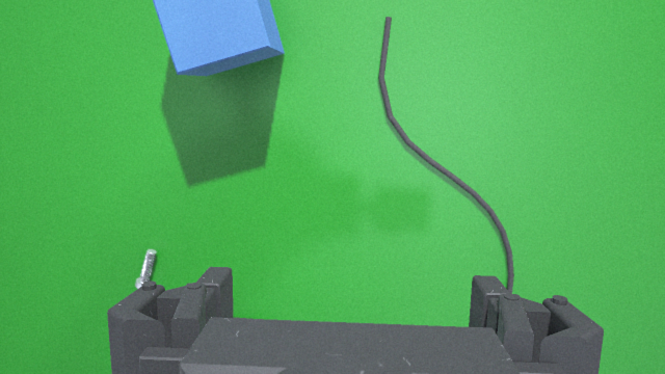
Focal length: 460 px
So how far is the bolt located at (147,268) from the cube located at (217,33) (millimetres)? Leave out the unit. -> 159
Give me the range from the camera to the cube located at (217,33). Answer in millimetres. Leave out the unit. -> 224
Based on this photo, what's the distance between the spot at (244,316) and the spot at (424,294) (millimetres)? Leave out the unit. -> 120
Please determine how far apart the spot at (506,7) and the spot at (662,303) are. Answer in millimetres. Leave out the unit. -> 210
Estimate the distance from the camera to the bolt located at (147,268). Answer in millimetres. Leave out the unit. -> 297
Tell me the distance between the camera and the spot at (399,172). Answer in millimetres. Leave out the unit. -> 284
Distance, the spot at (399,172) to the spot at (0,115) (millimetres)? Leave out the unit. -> 249
